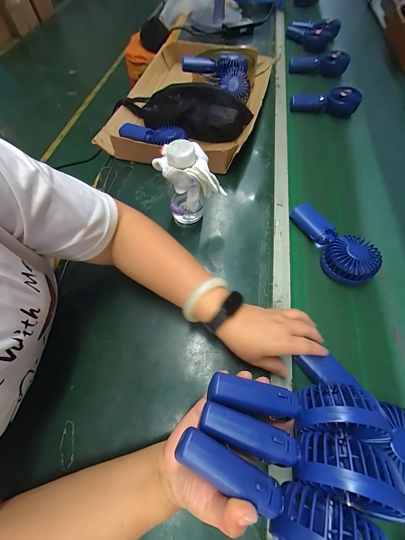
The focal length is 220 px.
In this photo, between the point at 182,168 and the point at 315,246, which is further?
the point at 315,246

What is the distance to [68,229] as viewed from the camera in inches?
9.83

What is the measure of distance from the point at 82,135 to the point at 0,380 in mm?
1797

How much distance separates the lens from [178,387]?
1.043 feet

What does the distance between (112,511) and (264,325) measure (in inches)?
9.54

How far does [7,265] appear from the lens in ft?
0.684

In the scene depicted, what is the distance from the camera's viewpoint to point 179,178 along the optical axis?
1.096 ft

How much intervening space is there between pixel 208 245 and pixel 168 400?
26.8 cm

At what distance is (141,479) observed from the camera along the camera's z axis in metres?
0.232

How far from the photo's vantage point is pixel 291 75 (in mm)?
730

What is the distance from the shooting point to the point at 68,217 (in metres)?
0.244

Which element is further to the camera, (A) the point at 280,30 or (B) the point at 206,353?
(A) the point at 280,30

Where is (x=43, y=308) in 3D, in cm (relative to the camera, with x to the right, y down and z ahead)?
(-17.4, 4.2, 24.3)

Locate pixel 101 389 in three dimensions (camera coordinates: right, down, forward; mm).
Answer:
(-144, 170, 316)

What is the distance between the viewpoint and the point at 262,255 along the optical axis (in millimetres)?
412

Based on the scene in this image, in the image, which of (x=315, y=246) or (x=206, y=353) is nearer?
(x=206, y=353)

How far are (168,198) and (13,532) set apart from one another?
0.493 meters

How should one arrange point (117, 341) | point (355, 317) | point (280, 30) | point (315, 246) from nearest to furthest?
point (117, 341) → point (355, 317) → point (315, 246) → point (280, 30)

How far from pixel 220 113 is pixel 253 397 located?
1.895 ft

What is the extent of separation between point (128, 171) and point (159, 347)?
40.2 cm

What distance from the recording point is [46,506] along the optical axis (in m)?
0.221

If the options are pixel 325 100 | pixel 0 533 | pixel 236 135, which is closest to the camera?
pixel 0 533

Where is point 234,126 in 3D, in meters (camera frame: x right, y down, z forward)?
(0.075, -0.336, 0.521)
